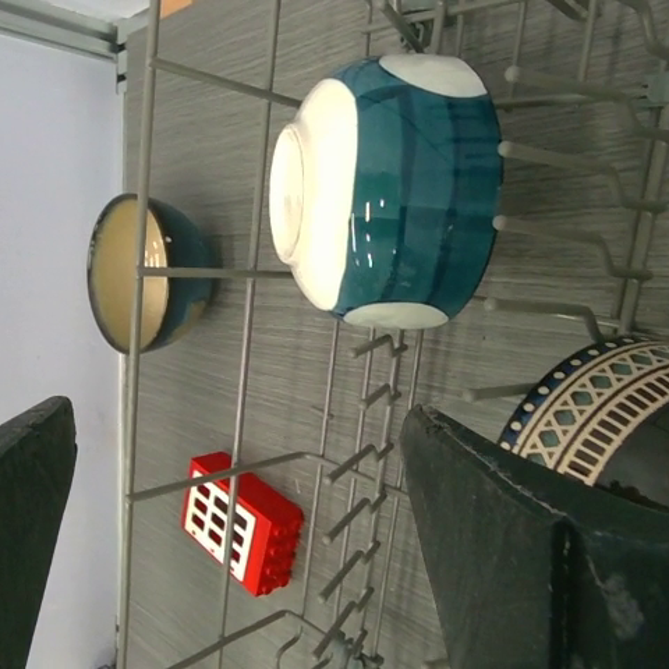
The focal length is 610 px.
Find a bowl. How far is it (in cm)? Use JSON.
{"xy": [385, 173], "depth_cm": 20.4}
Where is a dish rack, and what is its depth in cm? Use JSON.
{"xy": [632, 195], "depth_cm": 26.3}
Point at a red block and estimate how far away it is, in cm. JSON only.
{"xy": [271, 519], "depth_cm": 41.4}
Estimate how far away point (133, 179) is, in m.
0.578
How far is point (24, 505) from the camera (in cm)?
11.5
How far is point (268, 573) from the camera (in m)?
0.423
